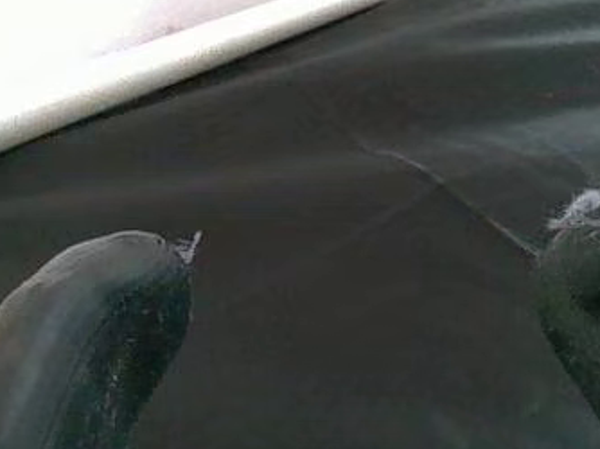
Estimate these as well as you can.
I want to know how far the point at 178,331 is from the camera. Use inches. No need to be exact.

Roughly 4 inches from the viewpoint.

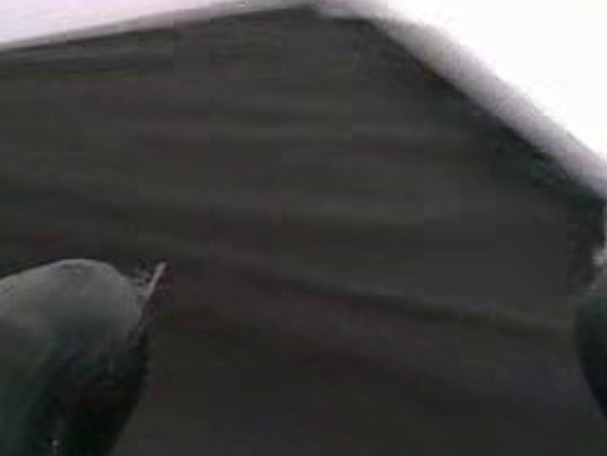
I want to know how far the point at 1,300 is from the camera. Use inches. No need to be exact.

Roughly 3 inches from the viewpoint.

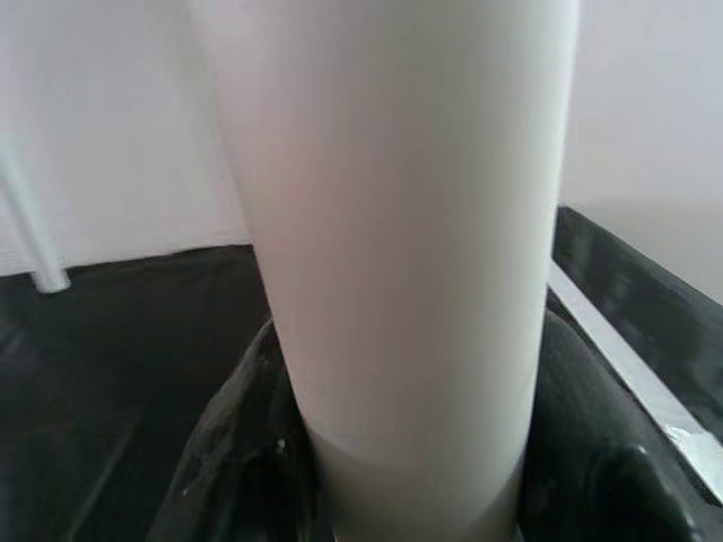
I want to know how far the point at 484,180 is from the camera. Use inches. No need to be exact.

Roughly 2 inches from the viewpoint.

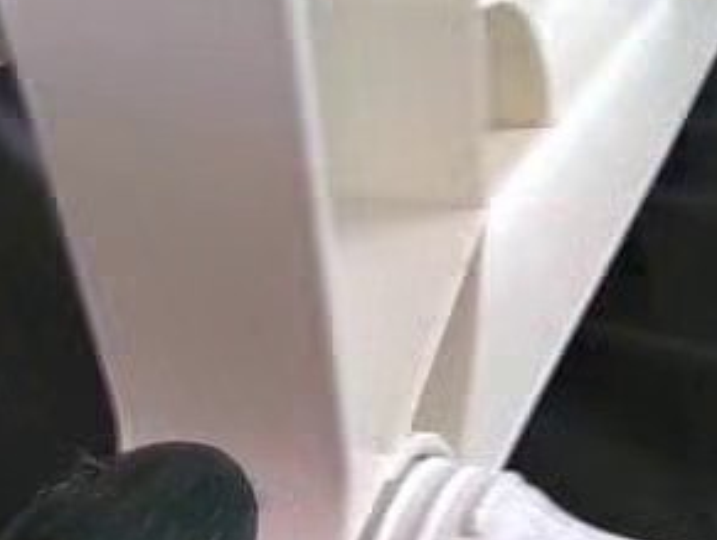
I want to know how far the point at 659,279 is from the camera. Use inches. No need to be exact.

Roughly 12 inches from the viewpoint.

